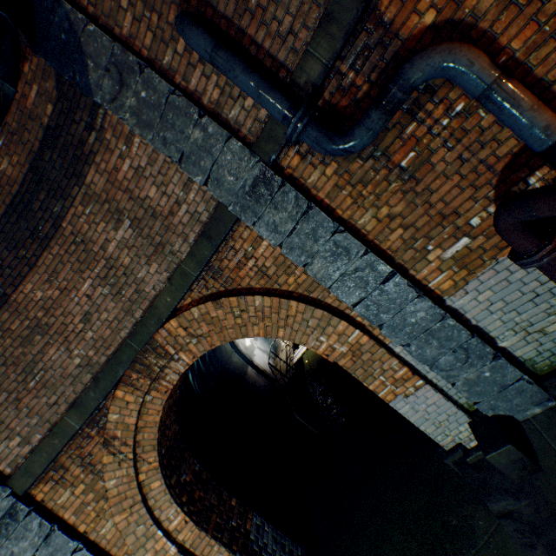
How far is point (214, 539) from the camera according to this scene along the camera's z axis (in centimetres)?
415

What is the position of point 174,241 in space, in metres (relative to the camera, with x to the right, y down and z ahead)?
(-1.41, -0.50, 3.76)

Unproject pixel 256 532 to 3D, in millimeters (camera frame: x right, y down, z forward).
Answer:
(-361, 4313, 4719)

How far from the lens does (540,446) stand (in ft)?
10.3

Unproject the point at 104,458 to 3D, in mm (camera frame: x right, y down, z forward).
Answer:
(-2433, 2530, 3902)

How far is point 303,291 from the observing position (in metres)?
3.64

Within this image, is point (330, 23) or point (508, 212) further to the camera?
point (330, 23)

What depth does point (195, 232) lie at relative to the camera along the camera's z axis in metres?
3.68

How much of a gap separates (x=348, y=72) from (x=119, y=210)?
10.5ft

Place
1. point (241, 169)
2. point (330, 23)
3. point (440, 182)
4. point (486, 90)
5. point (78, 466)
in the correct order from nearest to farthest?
point (486, 90)
point (330, 23)
point (440, 182)
point (241, 169)
point (78, 466)

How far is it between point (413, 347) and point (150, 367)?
3523 millimetres

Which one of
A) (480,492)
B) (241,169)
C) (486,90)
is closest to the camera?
(486,90)

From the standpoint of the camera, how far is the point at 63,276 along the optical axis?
4.01 meters

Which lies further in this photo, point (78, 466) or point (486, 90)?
point (78, 466)

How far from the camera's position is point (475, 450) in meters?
3.63

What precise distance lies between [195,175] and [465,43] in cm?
273

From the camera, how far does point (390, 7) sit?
7.30ft

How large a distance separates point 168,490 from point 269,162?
15.8ft

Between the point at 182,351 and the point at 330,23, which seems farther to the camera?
the point at 182,351

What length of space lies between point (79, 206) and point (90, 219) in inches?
9.0

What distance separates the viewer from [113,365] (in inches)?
157

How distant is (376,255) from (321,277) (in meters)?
0.67

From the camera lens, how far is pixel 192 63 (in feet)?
9.73
